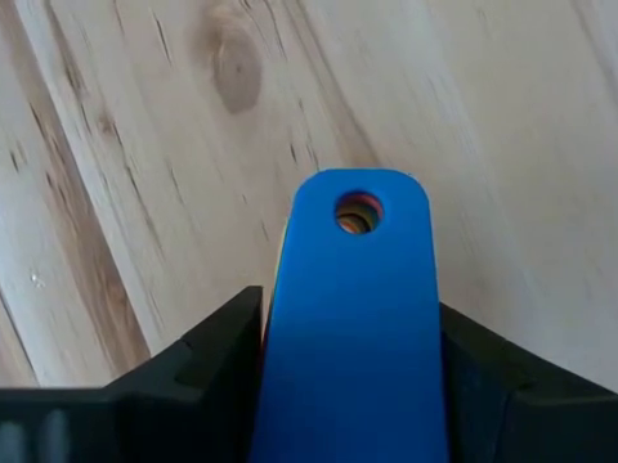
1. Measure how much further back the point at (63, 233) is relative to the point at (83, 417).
113 mm
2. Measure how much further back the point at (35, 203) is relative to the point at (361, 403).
78 mm
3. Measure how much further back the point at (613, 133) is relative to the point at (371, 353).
65 mm
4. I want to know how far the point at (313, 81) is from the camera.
144 mm
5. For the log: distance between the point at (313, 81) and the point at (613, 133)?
101 mm
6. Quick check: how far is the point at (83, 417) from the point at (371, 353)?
50 mm
